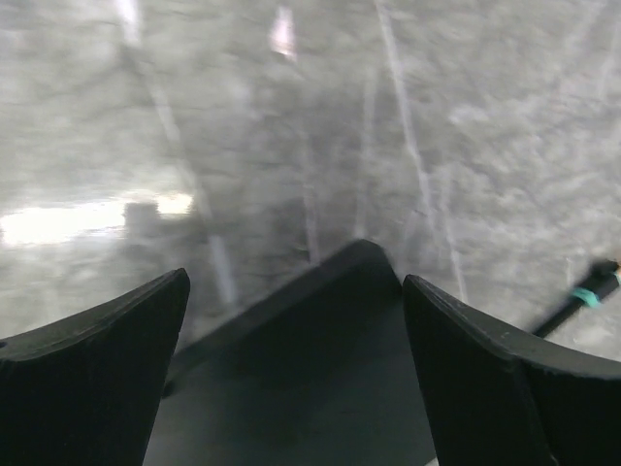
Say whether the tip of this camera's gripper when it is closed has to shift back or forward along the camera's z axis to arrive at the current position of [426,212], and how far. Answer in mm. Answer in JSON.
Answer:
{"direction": "forward", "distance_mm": 29}

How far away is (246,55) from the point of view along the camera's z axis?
0.15m

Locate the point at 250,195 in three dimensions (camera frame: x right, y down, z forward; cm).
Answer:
(-2.4, -1.7, 16.0)

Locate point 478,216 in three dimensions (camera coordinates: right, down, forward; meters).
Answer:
(0.083, -0.009, 0.185)

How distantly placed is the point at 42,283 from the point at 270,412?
103mm

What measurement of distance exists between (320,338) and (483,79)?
0.14 m

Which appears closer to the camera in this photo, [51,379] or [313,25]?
[51,379]

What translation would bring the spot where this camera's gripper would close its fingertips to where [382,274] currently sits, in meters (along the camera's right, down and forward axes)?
(0.035, -0.002, 0.000)

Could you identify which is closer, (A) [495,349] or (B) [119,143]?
(A) [495,349]

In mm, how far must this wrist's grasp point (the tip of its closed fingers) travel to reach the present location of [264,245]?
24

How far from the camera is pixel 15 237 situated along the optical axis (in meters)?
0.14

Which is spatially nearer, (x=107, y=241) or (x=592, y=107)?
(x=107, y=241)

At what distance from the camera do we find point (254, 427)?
0.493ft

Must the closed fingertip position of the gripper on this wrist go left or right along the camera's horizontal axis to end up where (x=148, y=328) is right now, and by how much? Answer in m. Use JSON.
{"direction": "left", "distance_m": 0.043}

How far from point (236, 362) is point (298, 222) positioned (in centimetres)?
6.2

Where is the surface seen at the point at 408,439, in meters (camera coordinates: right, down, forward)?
(0.043, 0.088, 0.164)

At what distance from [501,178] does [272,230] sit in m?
0.12

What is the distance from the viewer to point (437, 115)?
0.567 feet

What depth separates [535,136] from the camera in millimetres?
185

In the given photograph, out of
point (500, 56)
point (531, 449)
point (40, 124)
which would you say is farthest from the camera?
point (500, 56)

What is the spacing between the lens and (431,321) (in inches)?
4.47

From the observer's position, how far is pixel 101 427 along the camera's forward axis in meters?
0.09

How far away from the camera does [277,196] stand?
0.16m

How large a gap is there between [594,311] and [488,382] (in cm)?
17.9

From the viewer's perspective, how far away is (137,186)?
0.15m

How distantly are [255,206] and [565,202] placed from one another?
0.16 meters

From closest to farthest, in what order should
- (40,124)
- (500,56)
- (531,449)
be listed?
(531,449)
(40,124)
(500,56)
